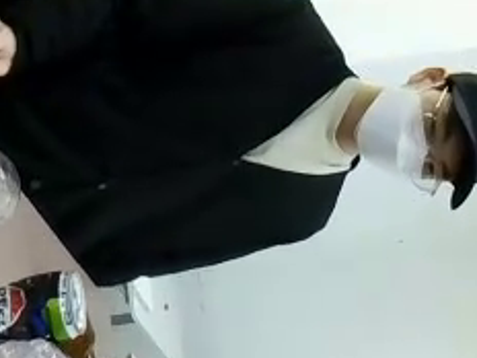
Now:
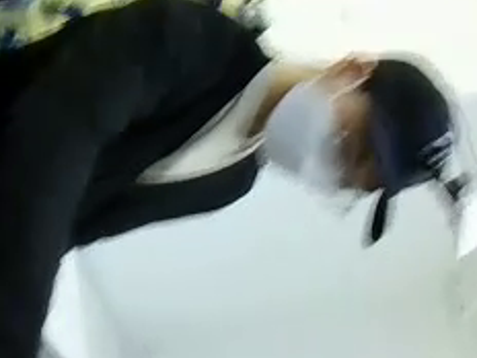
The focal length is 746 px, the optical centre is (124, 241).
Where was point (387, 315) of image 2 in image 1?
[445, 262]
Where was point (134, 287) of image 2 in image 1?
hidden
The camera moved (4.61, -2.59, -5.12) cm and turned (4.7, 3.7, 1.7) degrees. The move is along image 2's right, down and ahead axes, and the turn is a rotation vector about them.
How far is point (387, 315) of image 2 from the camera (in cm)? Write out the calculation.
Same point in image 1: (445, 262)
Lens distortion: too large to triangulate
Estimated depth ≈ 391.4 cm
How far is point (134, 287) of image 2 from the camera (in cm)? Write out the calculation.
Same point in image 1: hidden, so can't triangulate
Estimated depth ≈ 378.2 cm
